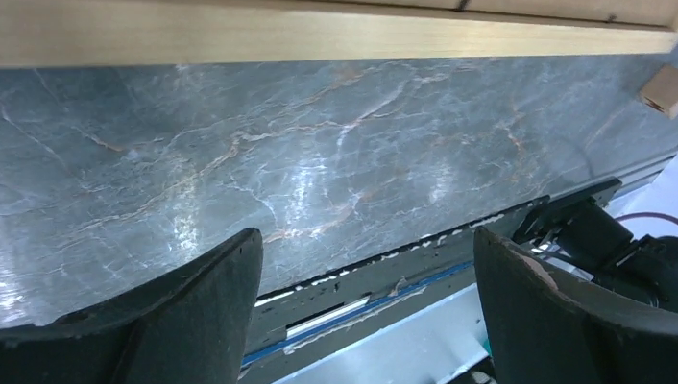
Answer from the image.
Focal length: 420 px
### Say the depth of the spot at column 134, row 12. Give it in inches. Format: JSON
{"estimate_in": 4.1}

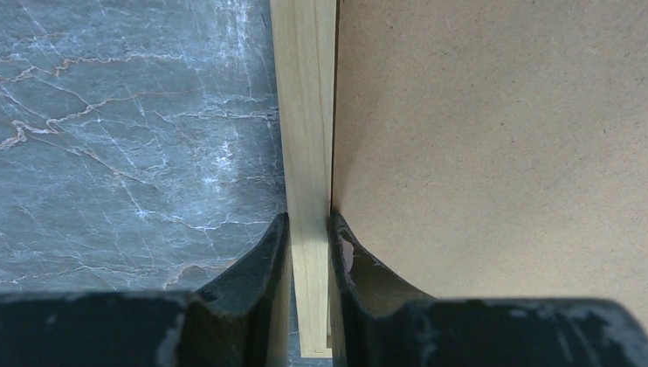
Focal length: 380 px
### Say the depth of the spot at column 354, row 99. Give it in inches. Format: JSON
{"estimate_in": 4.6}

